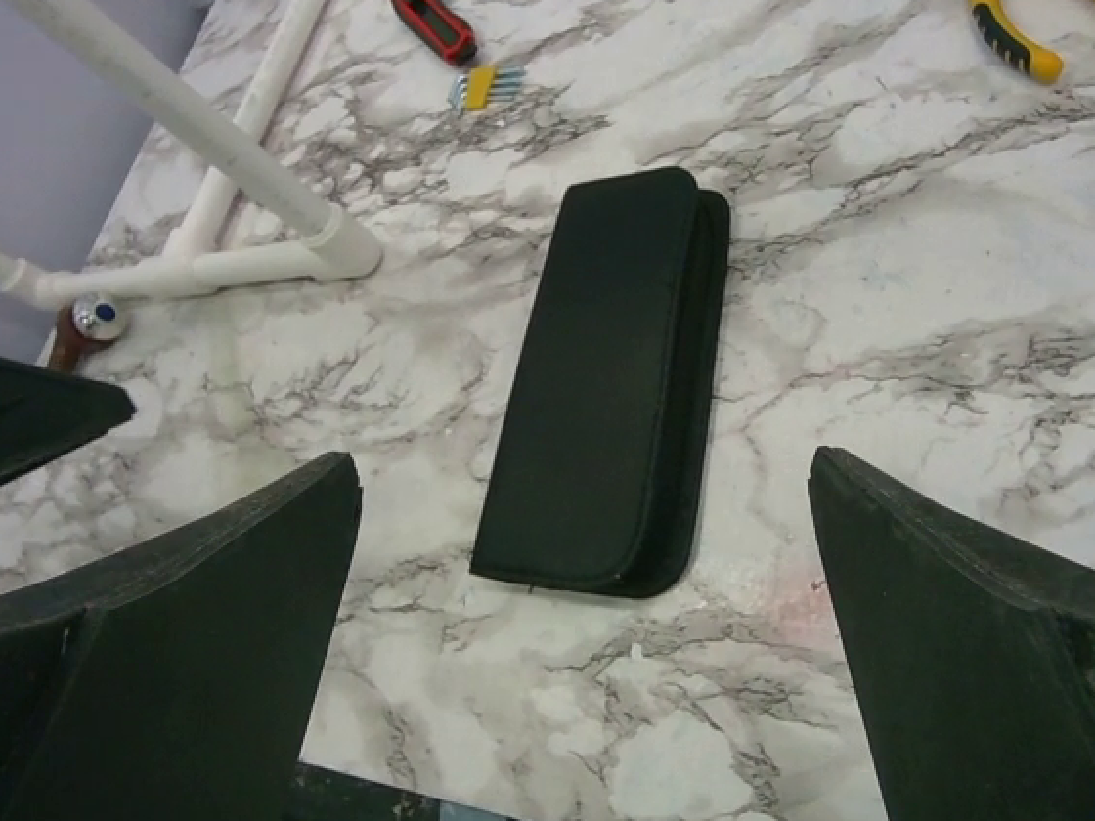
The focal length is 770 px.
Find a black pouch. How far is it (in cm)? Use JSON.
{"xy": [593, 493], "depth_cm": 34.2}
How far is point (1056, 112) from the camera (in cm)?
34.8
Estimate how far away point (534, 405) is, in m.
0.378
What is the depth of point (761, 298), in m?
0.375
